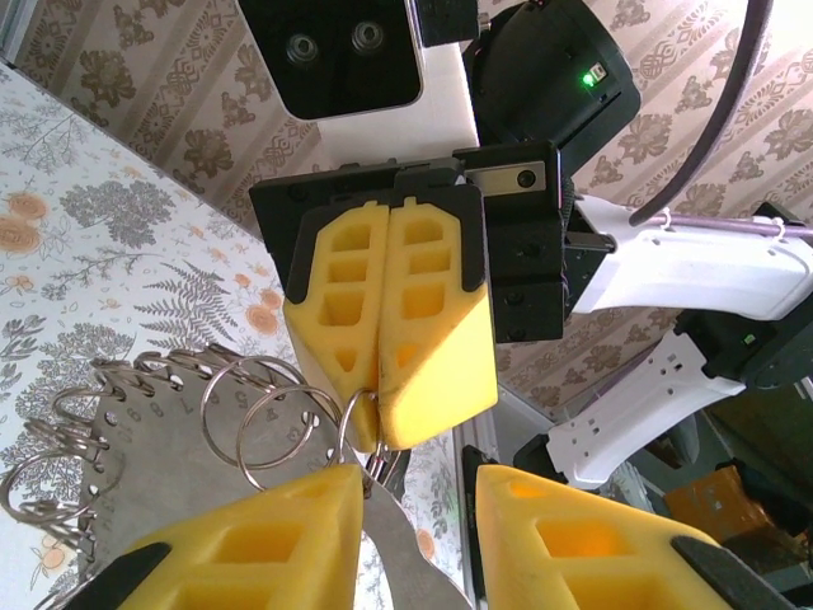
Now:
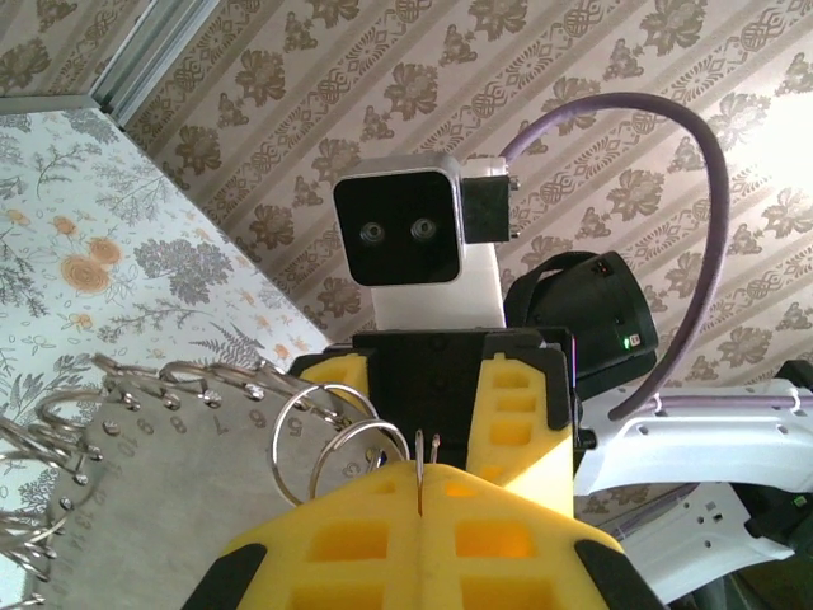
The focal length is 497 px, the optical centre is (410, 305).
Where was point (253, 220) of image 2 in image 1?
[186, 149]
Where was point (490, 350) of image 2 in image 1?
moved
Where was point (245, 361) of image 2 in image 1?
[207, 296]
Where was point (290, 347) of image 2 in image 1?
[250, 275]
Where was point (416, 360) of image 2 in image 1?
moved
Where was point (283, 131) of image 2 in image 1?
[195, 43]
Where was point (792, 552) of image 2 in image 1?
[743, 386]
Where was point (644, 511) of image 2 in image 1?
[618, 374]
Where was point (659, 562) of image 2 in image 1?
[629, 414]
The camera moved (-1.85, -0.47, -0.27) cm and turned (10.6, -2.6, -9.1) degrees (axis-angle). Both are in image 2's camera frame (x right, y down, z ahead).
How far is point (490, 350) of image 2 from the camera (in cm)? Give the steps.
In image 1: it moved, so can't triangulate
Depth ≈ 16.2 cm
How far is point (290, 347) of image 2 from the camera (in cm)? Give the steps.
In image 1: (250, 275)
Lens distortion: small
Without the rotation = (250, 275) rotated by (-10.6, 2.6, 9.1) degrees = (274, 344)
Shift in x = 274 − 290 = -16 px
Pixels from centre = 274 − 410 = -136 px
Depth = (focal length × move right − pixels from centre × move ahead) ÷ shift = (497 × (-1.85) − (-136) × (-0.27)) ÷ (-16) = (-919.45 − 36.72) ÷ (-16) = -956.17 ÷ (-16) = 59.8 cm
